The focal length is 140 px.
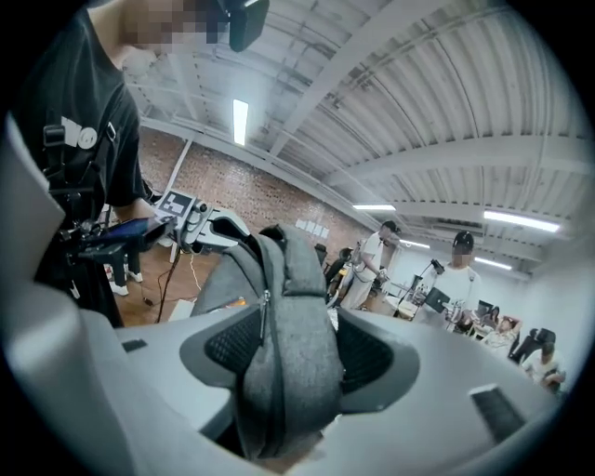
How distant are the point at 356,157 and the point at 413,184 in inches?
50.65

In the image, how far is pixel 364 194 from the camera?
3.539 meters

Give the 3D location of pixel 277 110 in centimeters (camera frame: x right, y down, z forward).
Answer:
(-29.0, -204.0, 182.2)

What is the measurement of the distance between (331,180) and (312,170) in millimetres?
637

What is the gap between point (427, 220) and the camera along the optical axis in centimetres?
303.0

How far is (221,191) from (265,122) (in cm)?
182.7

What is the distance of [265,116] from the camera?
204.1cm

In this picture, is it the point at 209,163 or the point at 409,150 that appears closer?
the point at 409,150

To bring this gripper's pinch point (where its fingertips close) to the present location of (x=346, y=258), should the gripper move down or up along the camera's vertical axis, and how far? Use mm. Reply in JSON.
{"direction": "down", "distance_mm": 243}

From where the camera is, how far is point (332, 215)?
430.2 centimetres

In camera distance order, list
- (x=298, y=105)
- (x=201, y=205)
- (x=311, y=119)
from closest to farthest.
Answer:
1. (x=201, y=205)
2. (x=298, y=105)
3. (x=311, y=119)

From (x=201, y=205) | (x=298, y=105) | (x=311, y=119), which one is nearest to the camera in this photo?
(x=201, y=205)

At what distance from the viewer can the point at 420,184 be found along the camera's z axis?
2.128 m

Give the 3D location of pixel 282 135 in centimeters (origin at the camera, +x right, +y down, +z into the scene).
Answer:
(-22.6, -172.1, 209.6)

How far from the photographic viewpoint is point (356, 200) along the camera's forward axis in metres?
4.002

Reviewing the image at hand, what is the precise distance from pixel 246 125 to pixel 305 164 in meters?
1.999

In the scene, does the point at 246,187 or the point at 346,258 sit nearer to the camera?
the point at 346,258

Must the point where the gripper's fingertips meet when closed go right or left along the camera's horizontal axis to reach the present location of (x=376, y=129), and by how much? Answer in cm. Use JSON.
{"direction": "right", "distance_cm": 114.8}

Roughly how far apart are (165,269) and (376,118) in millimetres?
3683

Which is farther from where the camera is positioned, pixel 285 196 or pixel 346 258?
pixel 285 196

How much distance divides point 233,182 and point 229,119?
4.668 ft

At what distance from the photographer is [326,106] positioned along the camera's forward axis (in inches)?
59.29

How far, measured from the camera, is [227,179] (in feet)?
10.018

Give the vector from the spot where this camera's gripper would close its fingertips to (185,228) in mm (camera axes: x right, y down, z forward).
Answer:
(-206, -69, 126)

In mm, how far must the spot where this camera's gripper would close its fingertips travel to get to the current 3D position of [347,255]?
1834

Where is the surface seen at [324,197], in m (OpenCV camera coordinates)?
(0.852, -1.128, 3.960)

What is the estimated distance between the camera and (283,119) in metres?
2.018
